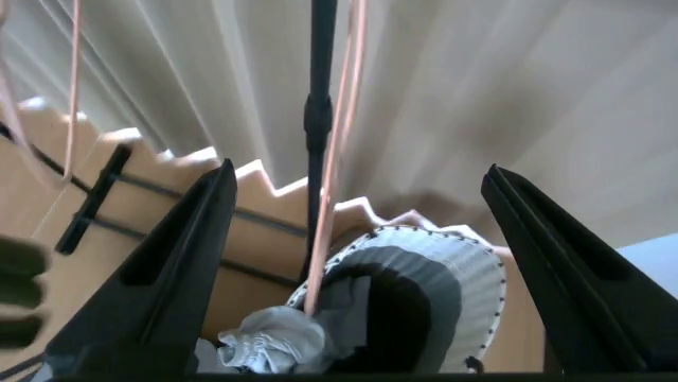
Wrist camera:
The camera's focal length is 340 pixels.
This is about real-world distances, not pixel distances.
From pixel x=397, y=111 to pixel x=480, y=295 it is 17in.
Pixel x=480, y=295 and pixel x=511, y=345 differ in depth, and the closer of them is pixel x=480, y=295.
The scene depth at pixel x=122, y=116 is 39in.
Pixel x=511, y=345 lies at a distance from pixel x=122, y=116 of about 52in.
